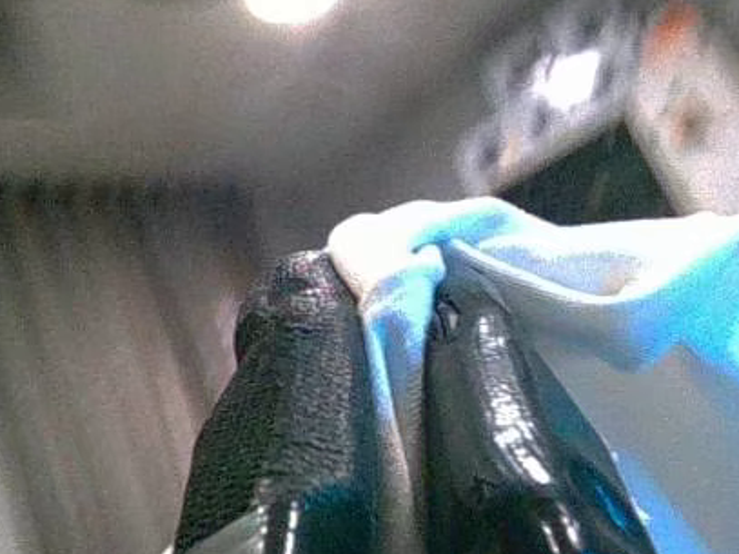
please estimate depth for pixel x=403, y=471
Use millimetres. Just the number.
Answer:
70
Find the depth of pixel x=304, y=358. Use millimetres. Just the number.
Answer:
69
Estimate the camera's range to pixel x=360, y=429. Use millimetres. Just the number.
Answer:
65
